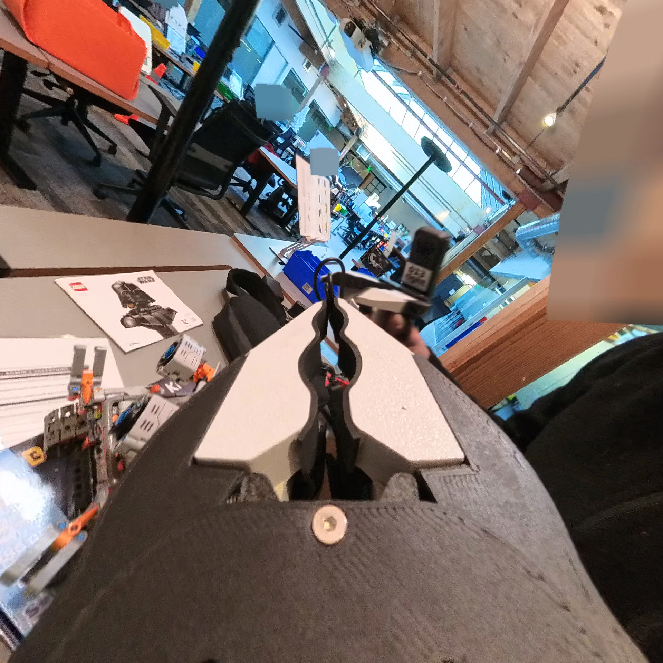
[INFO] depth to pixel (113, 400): 0.26 m.
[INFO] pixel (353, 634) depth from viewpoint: 0.04 m.
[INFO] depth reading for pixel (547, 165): 4.39 m.
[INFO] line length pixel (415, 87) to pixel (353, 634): 6.35 m.
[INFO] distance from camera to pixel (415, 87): 4.66 m.
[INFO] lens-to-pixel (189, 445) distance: 0.07 m.
